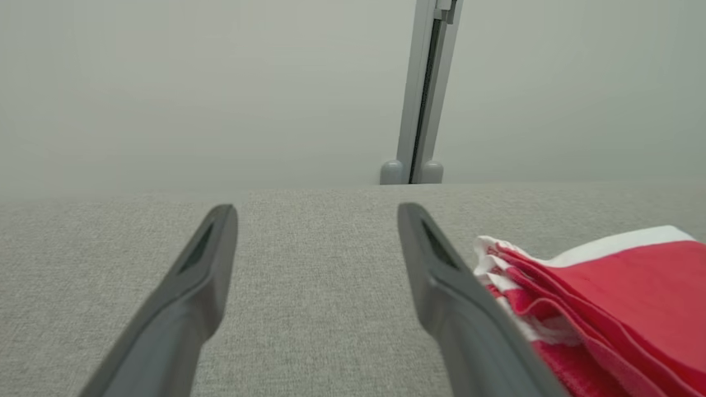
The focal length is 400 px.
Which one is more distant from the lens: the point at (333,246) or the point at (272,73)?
the point at (272,73)
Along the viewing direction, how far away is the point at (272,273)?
approximately 262 millimeters
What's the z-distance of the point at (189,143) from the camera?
approximately 658 millimeters
